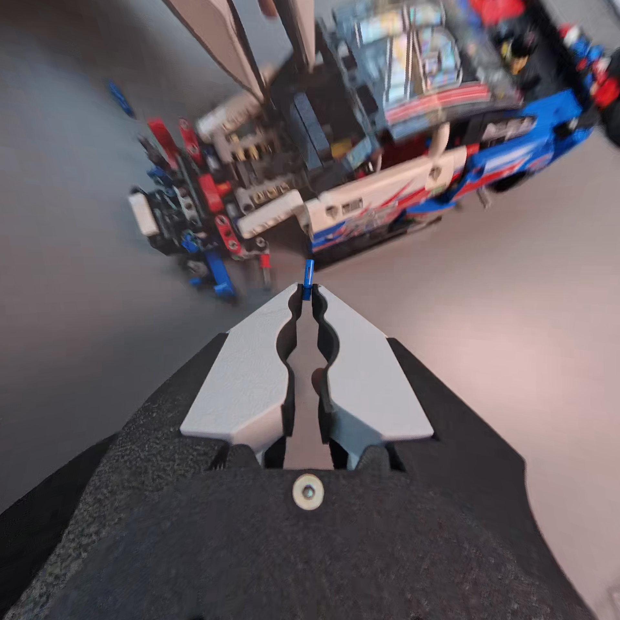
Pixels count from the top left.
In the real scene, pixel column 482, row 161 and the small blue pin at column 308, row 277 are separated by 11.5 centimetres, point to point.
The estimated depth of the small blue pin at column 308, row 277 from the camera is 14.9 centimetres.
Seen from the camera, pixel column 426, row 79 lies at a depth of 12.2 centimetres.
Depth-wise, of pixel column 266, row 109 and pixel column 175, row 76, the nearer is pixel column 266, row 109.
